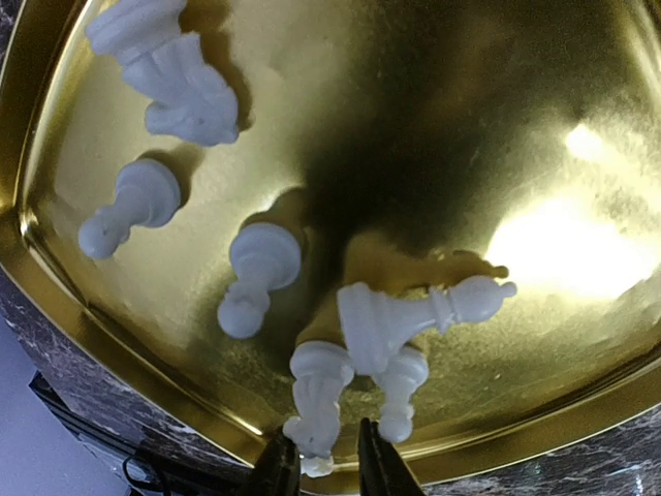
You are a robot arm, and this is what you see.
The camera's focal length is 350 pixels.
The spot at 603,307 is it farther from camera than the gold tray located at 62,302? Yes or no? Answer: No
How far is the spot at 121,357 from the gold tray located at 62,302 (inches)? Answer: 1.2
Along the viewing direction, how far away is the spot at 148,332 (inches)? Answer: 4.2
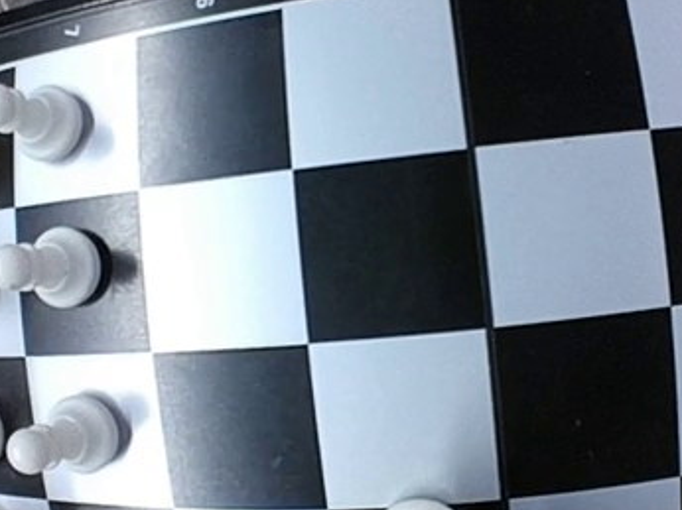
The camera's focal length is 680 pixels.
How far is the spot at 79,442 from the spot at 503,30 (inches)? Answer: 4.3
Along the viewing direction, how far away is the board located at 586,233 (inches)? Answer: 4.4
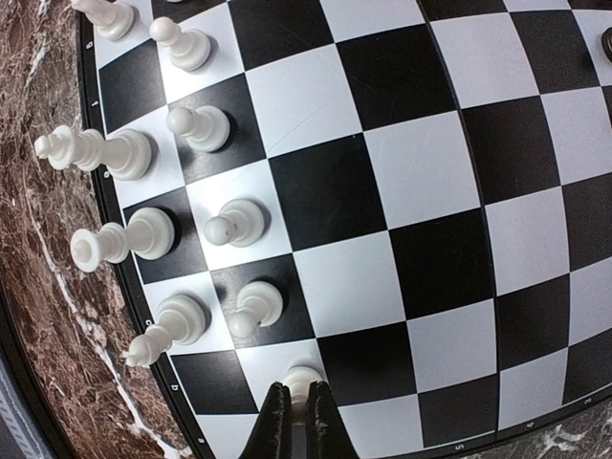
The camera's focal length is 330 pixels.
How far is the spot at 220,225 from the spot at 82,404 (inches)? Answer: 7.4
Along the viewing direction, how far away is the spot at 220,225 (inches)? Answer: 3.4
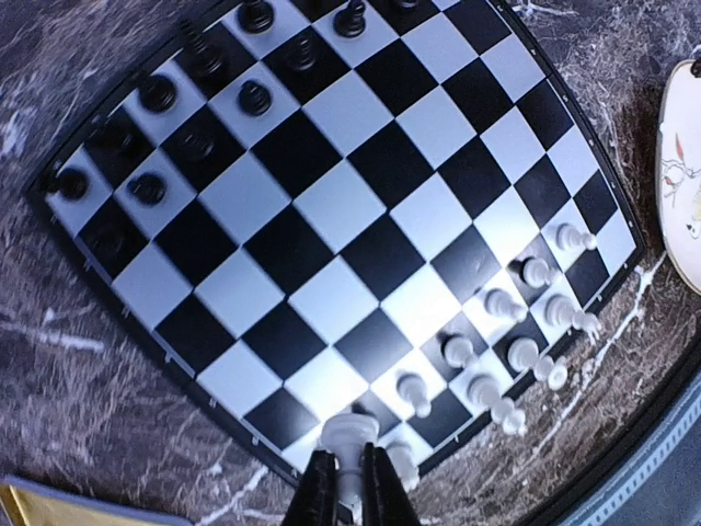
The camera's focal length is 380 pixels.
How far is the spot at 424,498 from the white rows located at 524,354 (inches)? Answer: 5.1
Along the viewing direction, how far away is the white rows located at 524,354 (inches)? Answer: 7.4
